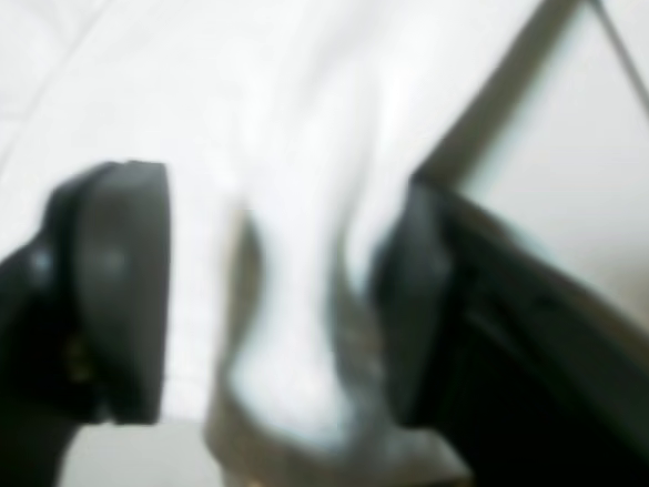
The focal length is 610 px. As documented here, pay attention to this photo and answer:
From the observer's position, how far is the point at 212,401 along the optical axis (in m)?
0.136

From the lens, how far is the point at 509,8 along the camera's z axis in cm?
10.2

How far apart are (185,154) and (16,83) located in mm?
83

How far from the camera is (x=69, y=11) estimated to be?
165 mm

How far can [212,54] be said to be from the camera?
0.140m

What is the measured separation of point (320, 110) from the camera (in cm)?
10.9

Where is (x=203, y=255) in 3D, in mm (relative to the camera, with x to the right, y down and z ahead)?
(-27, 3, 132)

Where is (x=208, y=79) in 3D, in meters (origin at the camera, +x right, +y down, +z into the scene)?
(-0.028, -0.038, 0.141)

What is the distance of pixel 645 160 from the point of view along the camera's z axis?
0.099m

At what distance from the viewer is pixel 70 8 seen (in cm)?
16.4

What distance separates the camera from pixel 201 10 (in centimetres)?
14.0

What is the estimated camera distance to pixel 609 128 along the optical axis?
101 millimetres

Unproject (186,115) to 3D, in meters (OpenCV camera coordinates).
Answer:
(-0.034, -0.031, 0.146)

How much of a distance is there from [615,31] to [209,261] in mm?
85
